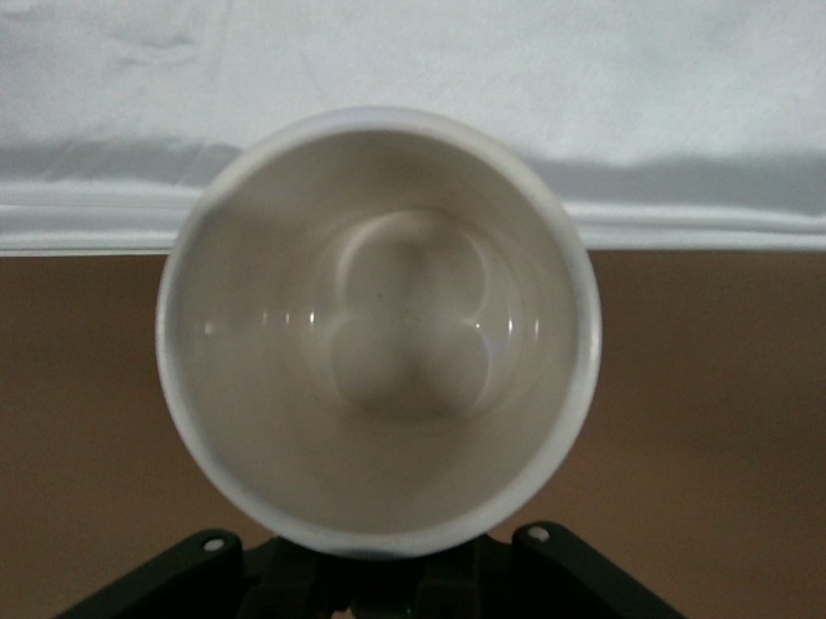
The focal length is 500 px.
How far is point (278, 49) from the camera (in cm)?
28.5
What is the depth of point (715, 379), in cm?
28.9
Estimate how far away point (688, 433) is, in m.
0.297
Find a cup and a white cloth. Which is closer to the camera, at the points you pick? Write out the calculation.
Cup: at (380, 329), depth ≈ 16.8 cm
White cloth: at (669, 119), depth ≈ 26.6 cm
Depths: 16.8 < 26.6
Answer: cup
